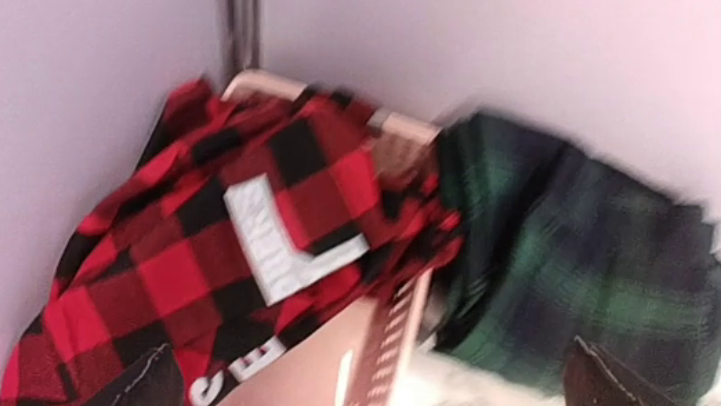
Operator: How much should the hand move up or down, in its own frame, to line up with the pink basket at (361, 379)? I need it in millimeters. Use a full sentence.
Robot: The gripper's vertical error to the pink basket at (361, 379), expressed in its own frame, is 232 mm down.
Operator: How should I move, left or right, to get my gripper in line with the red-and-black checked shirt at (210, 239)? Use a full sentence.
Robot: To bring the tool in line with the red-and-black checked shirt at (210, 239), nudge it left.
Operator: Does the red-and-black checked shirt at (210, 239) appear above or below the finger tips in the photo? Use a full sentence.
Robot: In the photo, the red-and-black checked shirt at (210, 239) is above the finger tips.
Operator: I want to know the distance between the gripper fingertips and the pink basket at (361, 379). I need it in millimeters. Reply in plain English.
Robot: Straight-line range from the fingertips to the pink basket at (361, 379): 286 mm.
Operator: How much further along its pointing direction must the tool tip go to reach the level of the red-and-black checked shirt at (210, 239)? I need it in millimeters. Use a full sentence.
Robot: The along-axis distance from the fingertips to the red-and-black checked shirt at (210, 239) works out to 162 mm.
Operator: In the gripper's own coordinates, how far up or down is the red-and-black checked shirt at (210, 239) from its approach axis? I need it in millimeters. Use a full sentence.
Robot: The up/down offset of the red-and-black checked shirt at (210, 239) from the tool axis, in the gripper frame, is 86 mm down.
